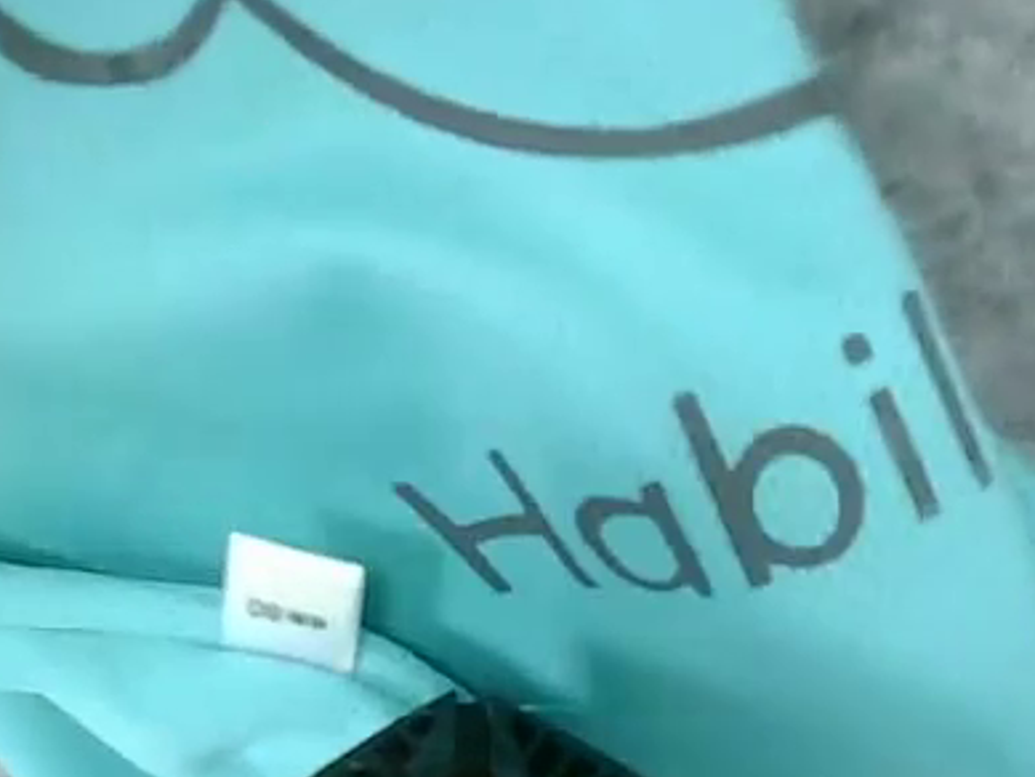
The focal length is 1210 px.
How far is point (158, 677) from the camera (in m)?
0.14
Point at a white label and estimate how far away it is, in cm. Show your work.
Pixel: (294, 602)
Endpoints: (225, 588), (359, 619)
Size in pixels = √((359 − 225)² + (619 − 588)²) = 138 px
True size ≈ 1.6 cm
Distance from the camera = focal length × true size / size in pixels = 1210 × 1.6 / 138 = 14.0 cm
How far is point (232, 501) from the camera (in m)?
0.14
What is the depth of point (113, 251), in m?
0.12
